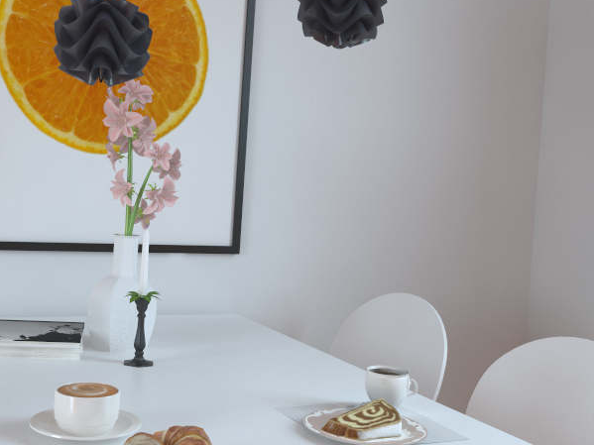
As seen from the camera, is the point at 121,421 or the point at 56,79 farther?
the point at 56,79

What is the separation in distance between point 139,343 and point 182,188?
673mm

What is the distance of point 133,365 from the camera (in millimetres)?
1704

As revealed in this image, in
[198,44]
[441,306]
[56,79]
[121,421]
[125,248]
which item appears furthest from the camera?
[441,306]

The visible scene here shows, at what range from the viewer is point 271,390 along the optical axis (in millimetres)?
1599

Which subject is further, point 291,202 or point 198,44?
point 291,202

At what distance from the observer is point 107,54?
4.79 feet

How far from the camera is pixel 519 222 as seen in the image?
9.39 feet

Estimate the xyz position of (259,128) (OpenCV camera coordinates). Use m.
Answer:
(-0.10, -0.26, 2.41)

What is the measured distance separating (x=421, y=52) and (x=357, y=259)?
2.13ft

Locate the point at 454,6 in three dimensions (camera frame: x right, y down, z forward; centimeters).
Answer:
(48, -66, 268)

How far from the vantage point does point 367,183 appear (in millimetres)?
2583

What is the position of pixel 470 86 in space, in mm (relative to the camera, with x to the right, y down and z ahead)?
(534, -420, 2728)

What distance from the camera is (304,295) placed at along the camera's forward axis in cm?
252

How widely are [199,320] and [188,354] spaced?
0.40 m

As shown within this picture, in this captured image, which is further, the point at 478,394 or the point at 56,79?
the point at 56,79

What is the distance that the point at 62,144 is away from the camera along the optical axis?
84.5 inches

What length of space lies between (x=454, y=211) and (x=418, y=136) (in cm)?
27

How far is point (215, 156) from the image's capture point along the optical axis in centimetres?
234

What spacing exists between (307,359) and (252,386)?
283mm

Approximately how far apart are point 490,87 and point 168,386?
5.30 feet

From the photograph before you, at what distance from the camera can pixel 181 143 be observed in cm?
229

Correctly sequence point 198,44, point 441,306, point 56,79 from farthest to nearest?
point 441,306 > point 198,44 > point 56,79
